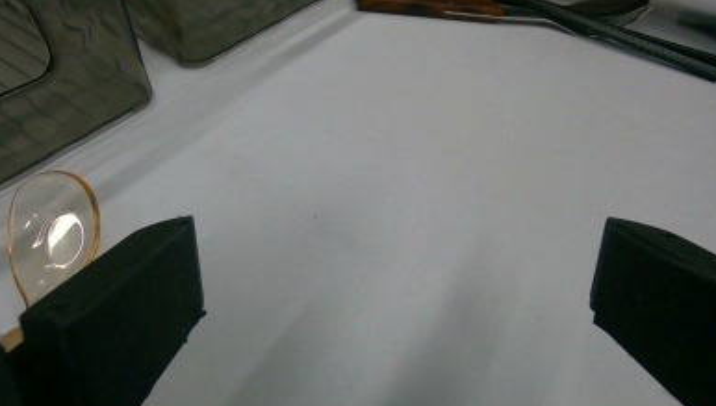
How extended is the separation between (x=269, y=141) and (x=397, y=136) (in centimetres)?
6.0

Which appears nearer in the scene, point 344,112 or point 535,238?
point 535,238

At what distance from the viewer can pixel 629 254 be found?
0.075 meters

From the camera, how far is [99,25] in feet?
0.483

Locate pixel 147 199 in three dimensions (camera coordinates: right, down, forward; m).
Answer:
(-0.080, -0.001, 0.153)

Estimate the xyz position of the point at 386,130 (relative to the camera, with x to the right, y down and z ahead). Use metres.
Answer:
(0.014, -0.035, 0.194)

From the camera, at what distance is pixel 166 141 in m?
0.172

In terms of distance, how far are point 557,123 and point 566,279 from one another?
0.319 ft

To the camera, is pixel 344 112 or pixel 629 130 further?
pixel 629 130

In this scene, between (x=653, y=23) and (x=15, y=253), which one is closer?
(x=15, y=253)

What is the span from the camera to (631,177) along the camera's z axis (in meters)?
0.196

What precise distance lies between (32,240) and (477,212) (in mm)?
164

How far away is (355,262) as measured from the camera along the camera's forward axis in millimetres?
148

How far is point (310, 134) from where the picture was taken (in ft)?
0.609

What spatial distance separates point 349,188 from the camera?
0.169 metres

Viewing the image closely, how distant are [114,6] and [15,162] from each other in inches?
2.65

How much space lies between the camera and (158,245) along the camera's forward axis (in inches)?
2.85
